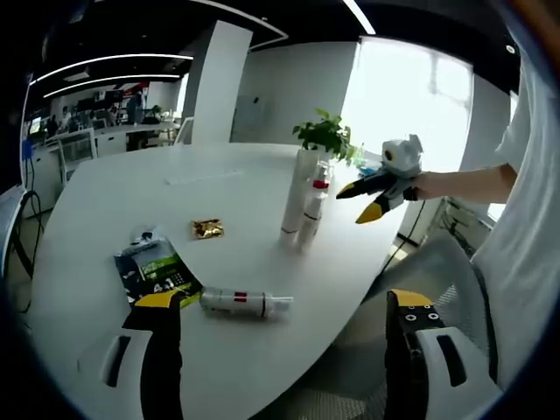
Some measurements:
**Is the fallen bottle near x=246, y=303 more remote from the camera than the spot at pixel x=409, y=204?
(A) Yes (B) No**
(B)

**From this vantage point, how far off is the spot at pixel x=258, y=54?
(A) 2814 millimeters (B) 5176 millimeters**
(A)

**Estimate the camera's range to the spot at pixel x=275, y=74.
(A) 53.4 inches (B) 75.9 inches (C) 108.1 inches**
(C)

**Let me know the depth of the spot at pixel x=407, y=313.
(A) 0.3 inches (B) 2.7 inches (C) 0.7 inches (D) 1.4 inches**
(B)

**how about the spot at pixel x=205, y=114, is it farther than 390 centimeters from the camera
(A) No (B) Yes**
(A)

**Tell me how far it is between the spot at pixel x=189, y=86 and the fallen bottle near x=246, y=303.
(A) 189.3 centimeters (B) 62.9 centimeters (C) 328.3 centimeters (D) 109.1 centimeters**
(C)

